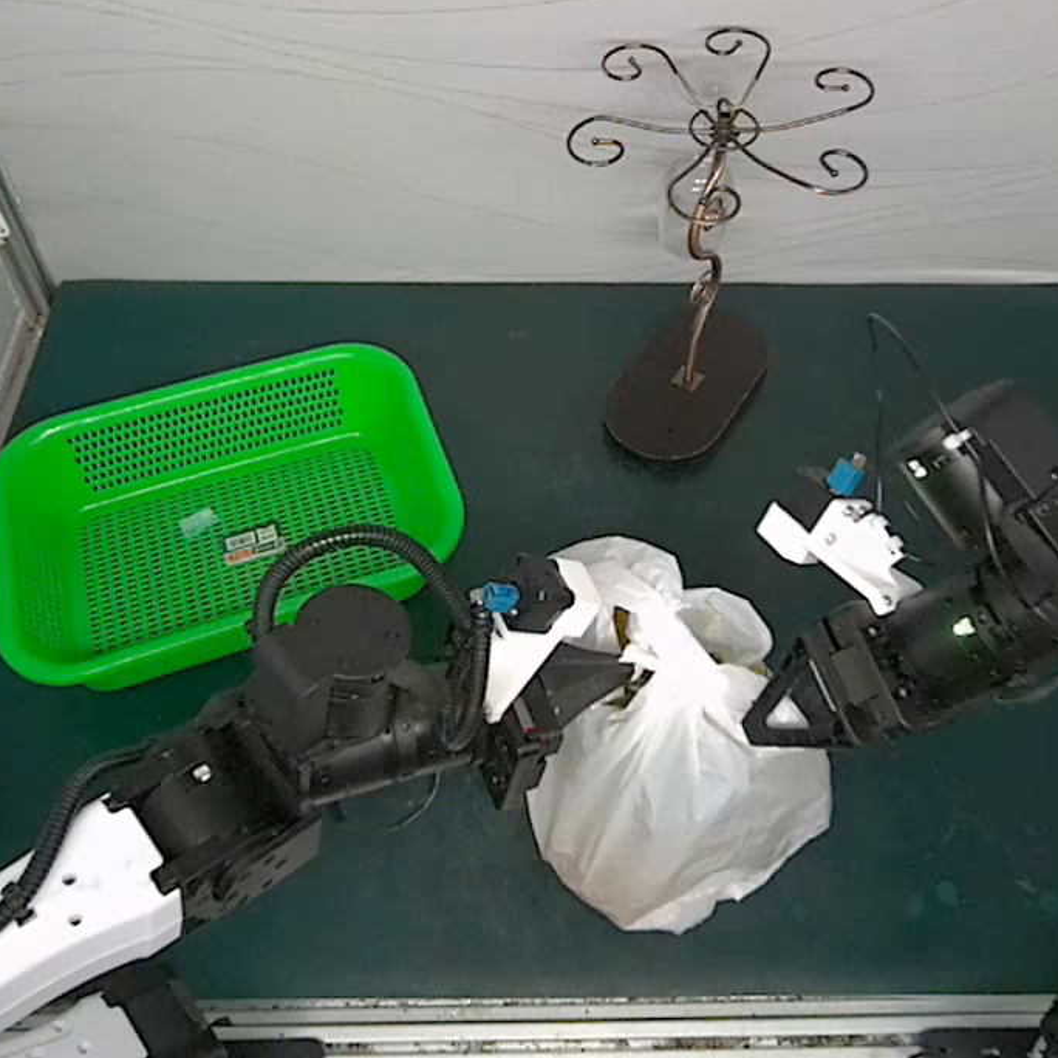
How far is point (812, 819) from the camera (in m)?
0.802
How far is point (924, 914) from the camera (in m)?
0.833
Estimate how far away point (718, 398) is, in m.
1.125
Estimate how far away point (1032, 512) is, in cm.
49.5
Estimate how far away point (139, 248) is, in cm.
121.2
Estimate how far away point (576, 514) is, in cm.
105.7
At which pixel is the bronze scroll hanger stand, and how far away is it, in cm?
(690, 382), 113.1 cm
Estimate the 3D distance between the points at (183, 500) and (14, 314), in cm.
35.2
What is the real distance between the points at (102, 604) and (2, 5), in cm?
53.3
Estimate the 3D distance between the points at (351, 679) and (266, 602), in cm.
5.3
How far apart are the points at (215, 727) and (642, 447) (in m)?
0.578
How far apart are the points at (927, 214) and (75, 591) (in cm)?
92.4
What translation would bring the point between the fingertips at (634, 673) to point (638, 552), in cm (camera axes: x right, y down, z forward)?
0.7, -6.5, 5.4
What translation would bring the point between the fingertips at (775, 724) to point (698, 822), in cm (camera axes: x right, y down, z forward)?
-3.8, 7.0, 4.1
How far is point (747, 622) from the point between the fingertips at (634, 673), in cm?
9.4
